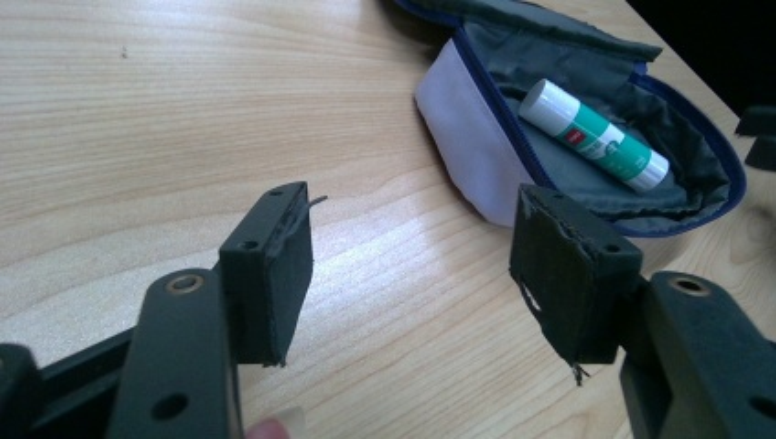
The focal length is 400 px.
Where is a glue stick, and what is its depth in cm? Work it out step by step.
Position in the image: (553, 110)
Opposite edges: (528, 93), (660, 182)
Span in pixels = sqrt((660 - 528)**2 + (182 - 93)**2) = 159 px
Physical span ~ 9.9 cm
Distance from the camera = focal length * physical span / span in pixels = 400 * 9.9 / 159 = 24.9 cm
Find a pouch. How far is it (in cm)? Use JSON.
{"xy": [518, 44], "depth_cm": 25.2}
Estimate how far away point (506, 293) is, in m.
0.178
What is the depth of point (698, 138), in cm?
28.9
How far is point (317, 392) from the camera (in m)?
0.125
